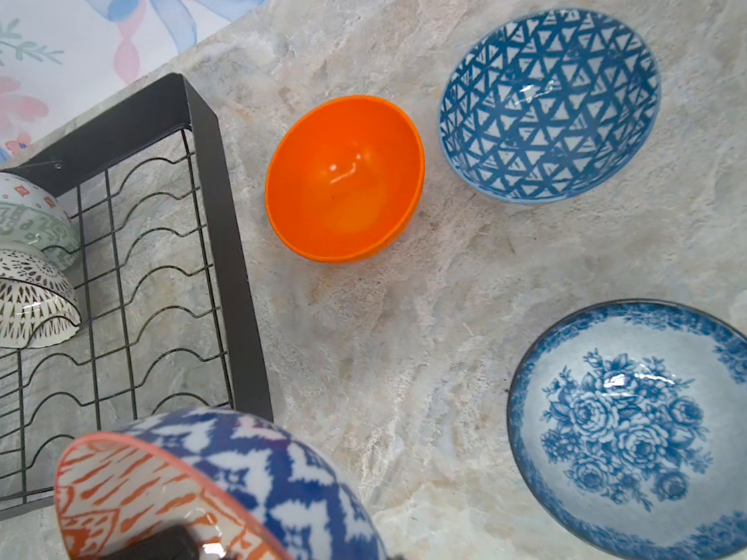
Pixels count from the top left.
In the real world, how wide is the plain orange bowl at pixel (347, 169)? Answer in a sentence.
The span of the plain orange bowl at pixel (347, 169) from edge to edge is 11.2 cm.
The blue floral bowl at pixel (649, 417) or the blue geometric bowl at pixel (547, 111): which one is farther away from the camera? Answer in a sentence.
Of the blue floral bowl at pixel (649, 417) and the blue geometric bowl at pixel (547, 111), the camera is farther from the blue geometric bowl.
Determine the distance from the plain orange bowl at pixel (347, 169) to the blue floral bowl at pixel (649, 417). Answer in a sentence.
The plain orange bowl at pixel (347, 169) and the blue floral bowl at pixel (649, 417) sit about 24.1 cm from each other.
